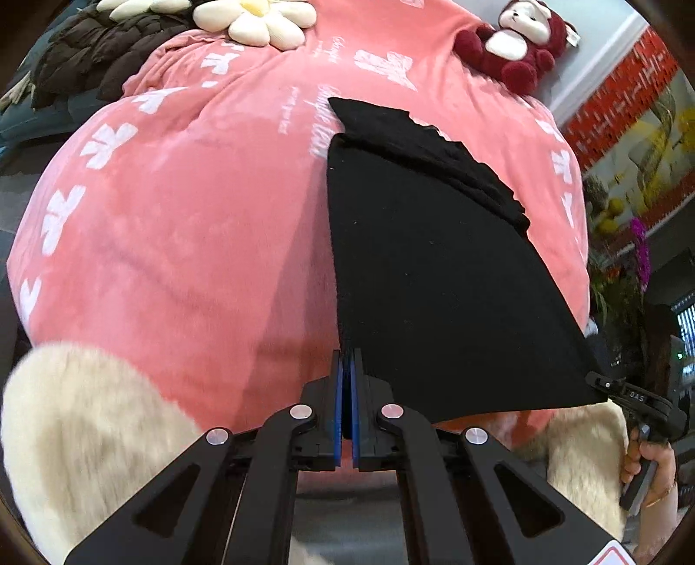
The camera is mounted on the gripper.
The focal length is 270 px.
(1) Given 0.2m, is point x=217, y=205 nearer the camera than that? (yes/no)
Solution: no
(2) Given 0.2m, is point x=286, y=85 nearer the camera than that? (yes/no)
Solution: no
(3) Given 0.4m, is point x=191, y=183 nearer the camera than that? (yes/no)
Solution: yes
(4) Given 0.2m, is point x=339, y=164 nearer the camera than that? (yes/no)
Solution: no
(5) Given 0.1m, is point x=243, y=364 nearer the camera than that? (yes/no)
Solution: no
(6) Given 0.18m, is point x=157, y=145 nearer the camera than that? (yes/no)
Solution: no
